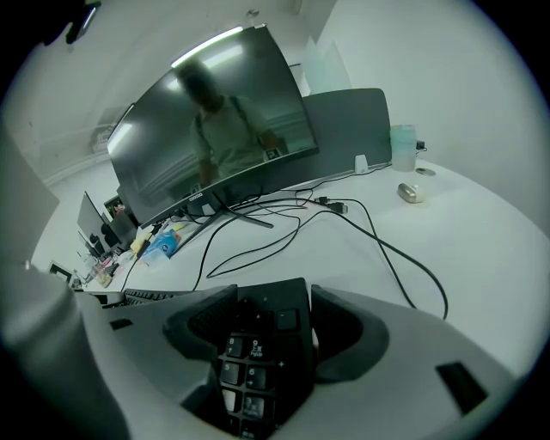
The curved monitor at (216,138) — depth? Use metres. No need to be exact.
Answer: 0.23 metres
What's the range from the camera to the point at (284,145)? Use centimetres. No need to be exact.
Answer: 24 centimetres
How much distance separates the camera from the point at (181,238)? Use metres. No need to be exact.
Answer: 0.41 metres
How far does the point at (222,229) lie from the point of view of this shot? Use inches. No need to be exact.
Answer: 13 inches
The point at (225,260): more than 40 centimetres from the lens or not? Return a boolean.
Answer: False
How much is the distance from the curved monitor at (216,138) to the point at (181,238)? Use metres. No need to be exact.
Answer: 0.36 metres
